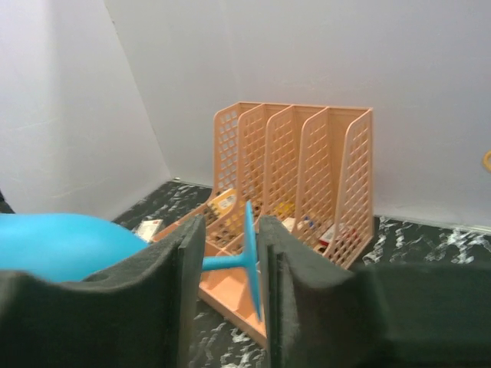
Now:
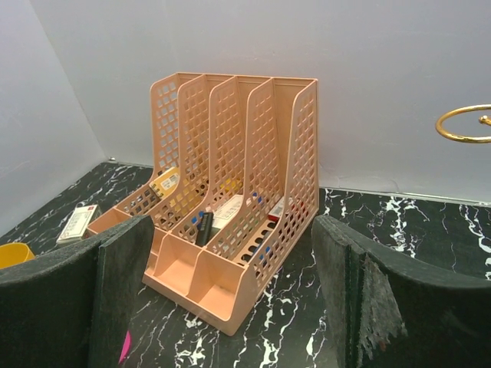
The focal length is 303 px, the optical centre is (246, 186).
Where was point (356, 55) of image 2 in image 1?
[414, 84]
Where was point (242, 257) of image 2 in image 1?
hidden
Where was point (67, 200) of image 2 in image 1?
[136, 214]
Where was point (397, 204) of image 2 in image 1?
[460, 238]
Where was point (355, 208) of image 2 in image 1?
[412, 240]
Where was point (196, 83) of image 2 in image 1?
[255, 111]
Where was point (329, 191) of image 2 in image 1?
[384, 220]
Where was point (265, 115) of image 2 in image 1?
[319, 142]
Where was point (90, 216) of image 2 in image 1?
[155, 229]
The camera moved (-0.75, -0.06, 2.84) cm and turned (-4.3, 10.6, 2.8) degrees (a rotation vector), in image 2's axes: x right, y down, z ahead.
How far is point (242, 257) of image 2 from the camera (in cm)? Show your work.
In image 1: hidden, so can't triangulate
Depth ≈ 55.4 cm
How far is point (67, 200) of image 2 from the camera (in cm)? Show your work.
In image 1: (136, 214)
Lens distortion: small
Without the rotation = (136, 214) rotated by (4.3, -10.6, -2.8) degrees = (69, 200)
Disparity in x = 69 - 67 = 2 px, too small to triangulate
Depth ≈ 80.7 cm
